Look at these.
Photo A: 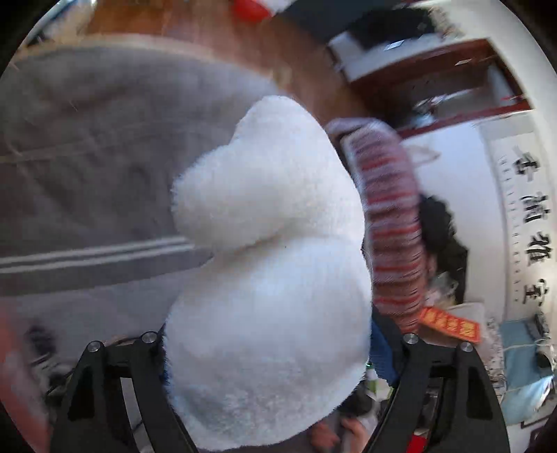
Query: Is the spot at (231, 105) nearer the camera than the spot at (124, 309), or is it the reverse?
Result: the spot at (124, 309)
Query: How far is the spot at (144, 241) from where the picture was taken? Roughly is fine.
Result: about 0.20 m
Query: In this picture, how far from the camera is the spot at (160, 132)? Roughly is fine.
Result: about 0.21 m
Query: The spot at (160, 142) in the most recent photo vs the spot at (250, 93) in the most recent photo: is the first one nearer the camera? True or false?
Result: true
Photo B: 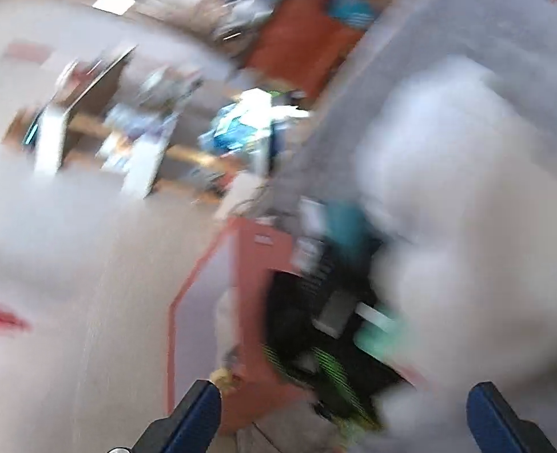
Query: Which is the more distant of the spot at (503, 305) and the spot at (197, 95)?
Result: the spot at (197, 95)
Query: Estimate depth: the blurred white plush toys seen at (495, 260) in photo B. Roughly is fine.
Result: about 0.14 m
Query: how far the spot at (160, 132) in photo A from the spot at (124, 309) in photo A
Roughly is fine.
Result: about 0.21 m
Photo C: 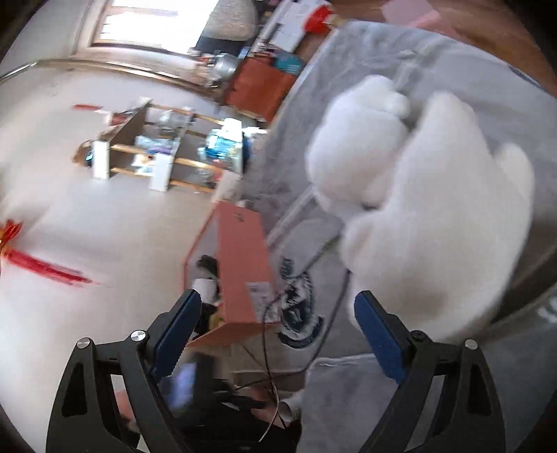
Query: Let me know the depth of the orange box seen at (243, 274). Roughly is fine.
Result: about 0.40 m
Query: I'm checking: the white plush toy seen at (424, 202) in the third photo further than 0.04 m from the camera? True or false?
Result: true
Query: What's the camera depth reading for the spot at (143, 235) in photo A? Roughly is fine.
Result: about 0.20 m
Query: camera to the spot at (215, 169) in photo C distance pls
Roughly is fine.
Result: about 0.78 m
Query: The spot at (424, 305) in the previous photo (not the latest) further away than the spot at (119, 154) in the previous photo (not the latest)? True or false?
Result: false
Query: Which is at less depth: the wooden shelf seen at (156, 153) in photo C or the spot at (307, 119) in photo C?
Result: the spot at (307, 119) in photo C
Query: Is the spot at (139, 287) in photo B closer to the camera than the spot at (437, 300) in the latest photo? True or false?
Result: false
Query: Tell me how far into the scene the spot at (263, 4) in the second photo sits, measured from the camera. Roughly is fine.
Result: about 1.15 m
